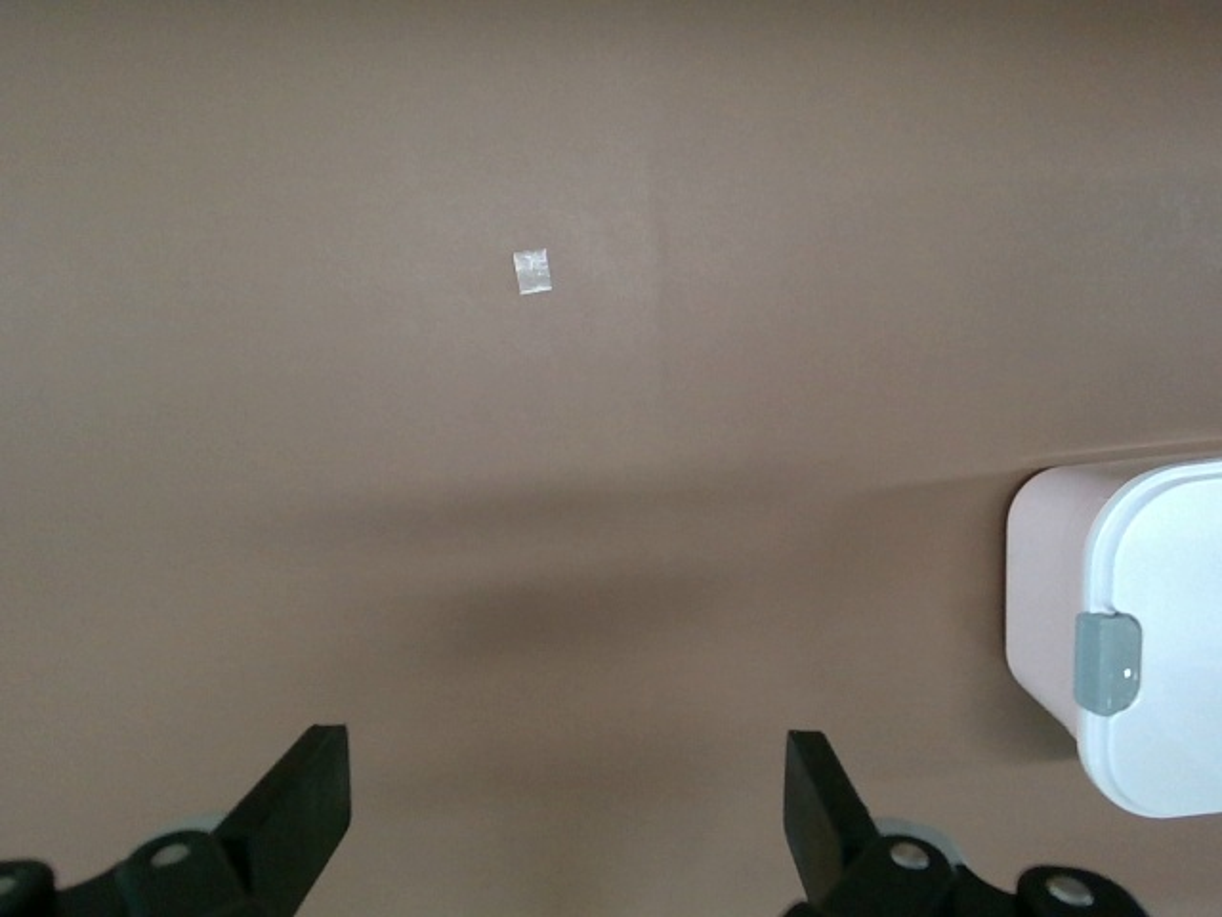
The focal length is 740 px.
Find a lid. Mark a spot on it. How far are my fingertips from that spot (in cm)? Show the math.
Where the fingertips would meet: pixel (570, 746), depth ≈ 16.4 cm
Lid: pixel (1148, 673), depth ≈ 46.2 cm
Ahead = object depth − fingertip depth = 46.2 − 16.4 = 29.8 cm
Right of the fingertips ≈ 34.5 cm
Down from the fingertips ≈ 6.8 cm
Straight-line distance = √(ahead² + right² + down²) = √(29.8² + 34.5² + 6.8²) = 46.1 cm
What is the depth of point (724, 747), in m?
0.614
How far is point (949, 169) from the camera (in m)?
0.549
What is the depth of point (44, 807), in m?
0.580
